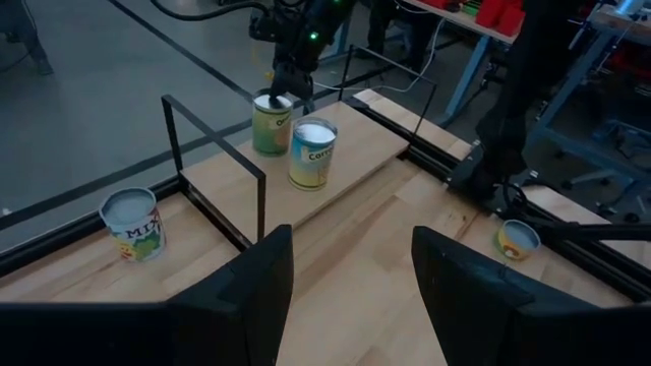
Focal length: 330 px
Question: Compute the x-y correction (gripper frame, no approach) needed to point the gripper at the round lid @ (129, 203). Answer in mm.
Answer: 267 millimeters left, then 111 millimeters down

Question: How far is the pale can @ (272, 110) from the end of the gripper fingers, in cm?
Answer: 44.5 centimeters

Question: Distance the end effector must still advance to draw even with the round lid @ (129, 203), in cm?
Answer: 29.2 centimeters

